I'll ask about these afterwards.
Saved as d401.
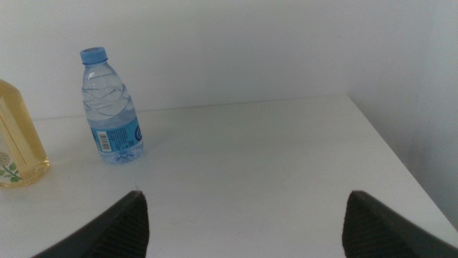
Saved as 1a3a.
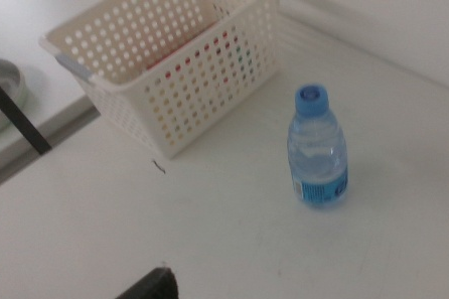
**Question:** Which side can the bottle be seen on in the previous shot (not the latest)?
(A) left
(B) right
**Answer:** (A)

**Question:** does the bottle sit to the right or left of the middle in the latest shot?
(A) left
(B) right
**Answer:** (B)

